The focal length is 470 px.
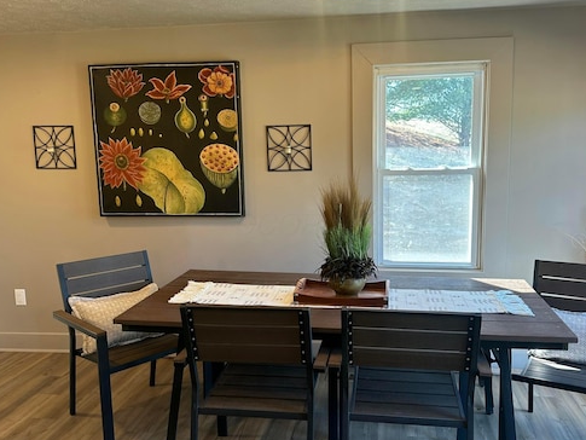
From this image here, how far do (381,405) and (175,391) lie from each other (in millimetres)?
859

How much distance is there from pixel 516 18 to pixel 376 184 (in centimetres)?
127

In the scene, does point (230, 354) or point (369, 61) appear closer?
point (230, 354)

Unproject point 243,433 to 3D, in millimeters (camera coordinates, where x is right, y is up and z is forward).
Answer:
(-248, -1074, 2379)

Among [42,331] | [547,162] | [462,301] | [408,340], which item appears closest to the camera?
[408,340]

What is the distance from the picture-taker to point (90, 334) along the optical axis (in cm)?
220

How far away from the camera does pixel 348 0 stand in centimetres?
263

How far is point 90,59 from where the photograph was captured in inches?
125

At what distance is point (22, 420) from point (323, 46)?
274cm

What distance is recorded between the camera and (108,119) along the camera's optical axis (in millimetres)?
3182

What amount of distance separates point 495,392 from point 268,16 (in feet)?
8.57

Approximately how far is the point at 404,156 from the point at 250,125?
3.34ft

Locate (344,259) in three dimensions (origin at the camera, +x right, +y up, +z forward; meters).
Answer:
(0.23, -0.18, 2.10)

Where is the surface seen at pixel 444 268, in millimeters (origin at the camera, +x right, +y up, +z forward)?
(980, -318, 3017)

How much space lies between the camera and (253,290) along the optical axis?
7.72 feet

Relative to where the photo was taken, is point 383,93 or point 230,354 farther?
point 383,93

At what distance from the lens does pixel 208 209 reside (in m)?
3.18

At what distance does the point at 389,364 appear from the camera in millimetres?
1681

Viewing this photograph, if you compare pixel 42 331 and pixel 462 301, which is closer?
pixel 462 301

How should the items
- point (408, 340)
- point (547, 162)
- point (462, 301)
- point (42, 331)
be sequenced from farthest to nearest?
1. point (42, 331)
2. point (547, 162)
3. point (462, 301)
4. point (408, 340)

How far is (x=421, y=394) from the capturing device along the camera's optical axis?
1.89 metres

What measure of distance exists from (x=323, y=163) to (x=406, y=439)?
1.67 m

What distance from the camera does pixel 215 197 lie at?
3153 millimetres
